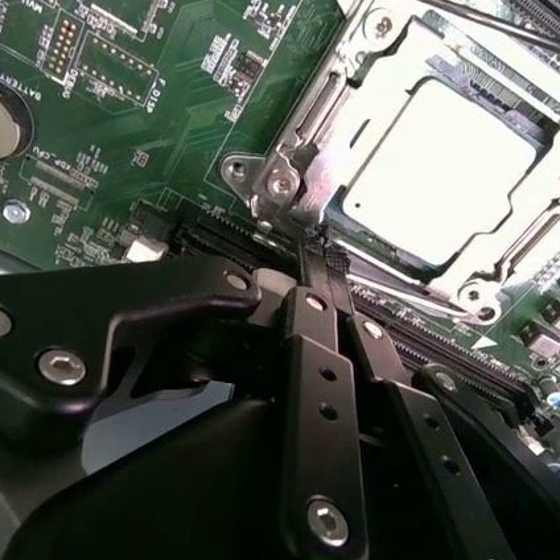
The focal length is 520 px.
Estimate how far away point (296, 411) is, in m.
0.079
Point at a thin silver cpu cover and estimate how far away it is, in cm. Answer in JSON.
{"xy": [435, 186], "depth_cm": 14.4}
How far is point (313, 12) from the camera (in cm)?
12.9
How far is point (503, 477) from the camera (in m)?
0.097
